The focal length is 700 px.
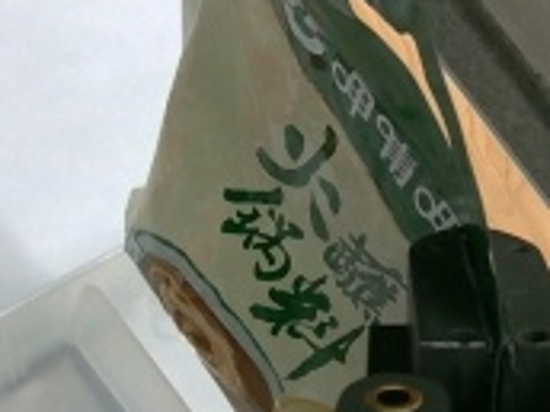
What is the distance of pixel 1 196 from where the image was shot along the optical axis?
12.78 inches

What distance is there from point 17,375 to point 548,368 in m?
0.26

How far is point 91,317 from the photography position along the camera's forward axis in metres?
0.31

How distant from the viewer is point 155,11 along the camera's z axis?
391 millimetres

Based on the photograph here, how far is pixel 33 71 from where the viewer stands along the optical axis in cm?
35.4

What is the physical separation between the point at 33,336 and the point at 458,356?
0.26 meters

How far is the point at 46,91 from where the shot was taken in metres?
0.35

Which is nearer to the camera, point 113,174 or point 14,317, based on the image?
point 14,317

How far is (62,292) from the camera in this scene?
0.32 meters

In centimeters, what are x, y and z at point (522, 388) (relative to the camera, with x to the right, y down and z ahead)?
(2.7, 2.0, 7.3)

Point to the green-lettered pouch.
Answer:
[276, 228]

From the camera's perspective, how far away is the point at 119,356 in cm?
31.1

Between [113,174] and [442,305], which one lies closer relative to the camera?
[442,305]

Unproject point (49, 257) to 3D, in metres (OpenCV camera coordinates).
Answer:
(-0.094, 0.023, 0.320)

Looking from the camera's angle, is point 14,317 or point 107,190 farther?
point 107,190

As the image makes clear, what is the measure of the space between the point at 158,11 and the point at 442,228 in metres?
0.32

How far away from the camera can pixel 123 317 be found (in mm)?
316
